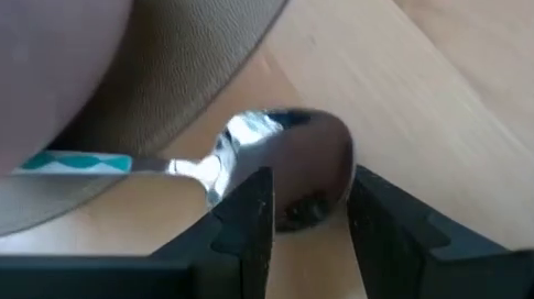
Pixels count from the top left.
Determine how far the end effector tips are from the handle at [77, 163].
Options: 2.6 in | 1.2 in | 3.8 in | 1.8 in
3.8 in

